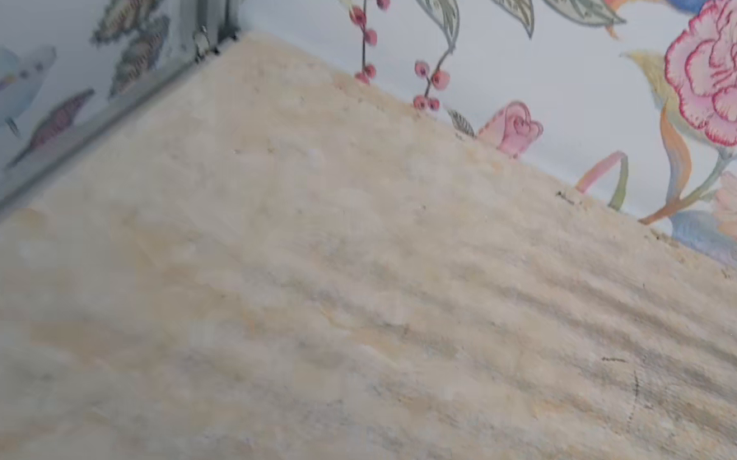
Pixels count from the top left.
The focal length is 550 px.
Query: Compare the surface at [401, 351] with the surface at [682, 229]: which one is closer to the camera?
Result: The surface at [401, 351]
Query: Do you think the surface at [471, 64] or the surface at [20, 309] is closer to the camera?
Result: The surface at [20, 309]
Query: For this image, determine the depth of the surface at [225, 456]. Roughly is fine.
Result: About 27 cm
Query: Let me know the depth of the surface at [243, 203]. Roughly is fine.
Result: About 39 cm
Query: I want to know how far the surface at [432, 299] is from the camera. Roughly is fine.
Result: About 37 cm
